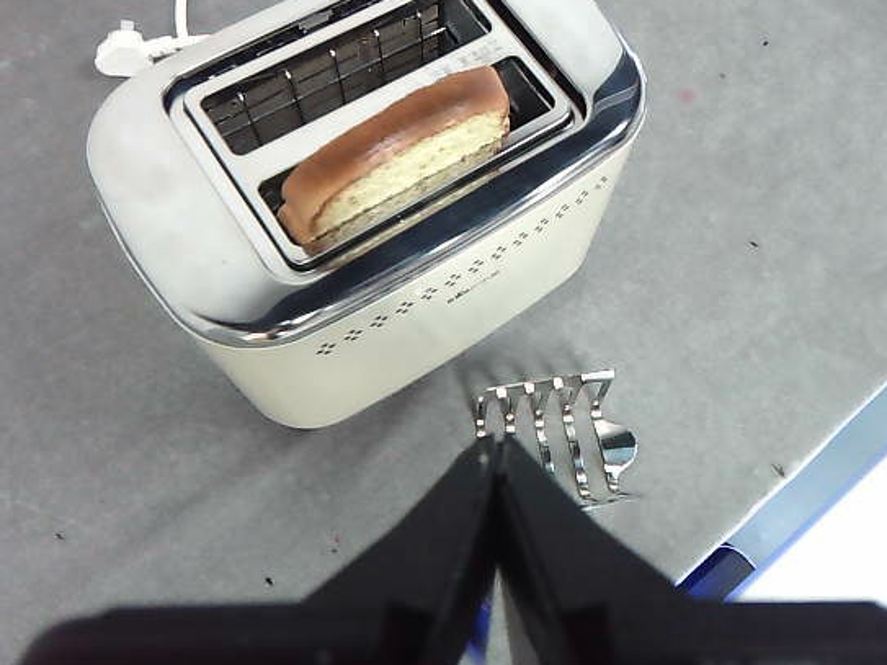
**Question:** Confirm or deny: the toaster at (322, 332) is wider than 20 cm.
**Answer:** Yes.

